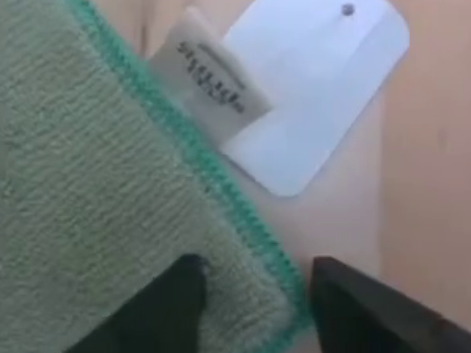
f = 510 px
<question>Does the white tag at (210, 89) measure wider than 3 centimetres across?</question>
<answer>no</answer>
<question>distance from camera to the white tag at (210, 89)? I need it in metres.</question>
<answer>0.103 metres</answer>
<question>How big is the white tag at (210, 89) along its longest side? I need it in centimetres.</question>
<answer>2.4 centimetres</answer>
